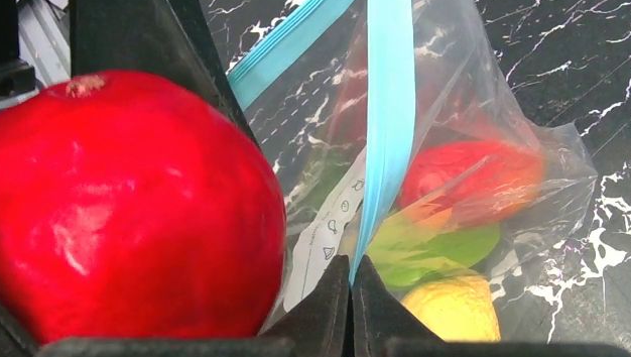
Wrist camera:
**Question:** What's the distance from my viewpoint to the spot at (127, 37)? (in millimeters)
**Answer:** 126 millimeters.

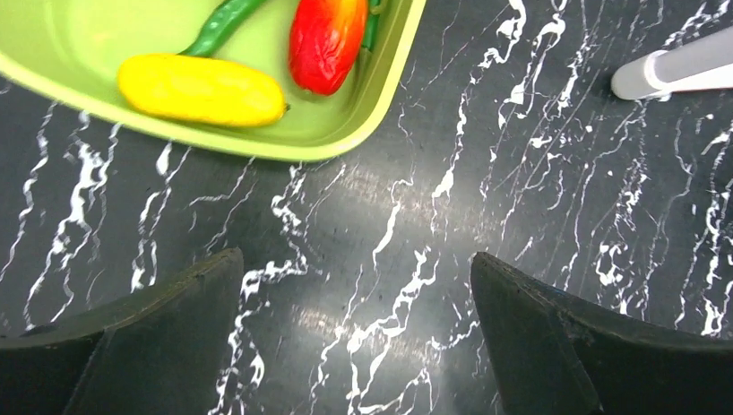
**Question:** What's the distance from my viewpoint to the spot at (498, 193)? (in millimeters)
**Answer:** 362 millimeters.

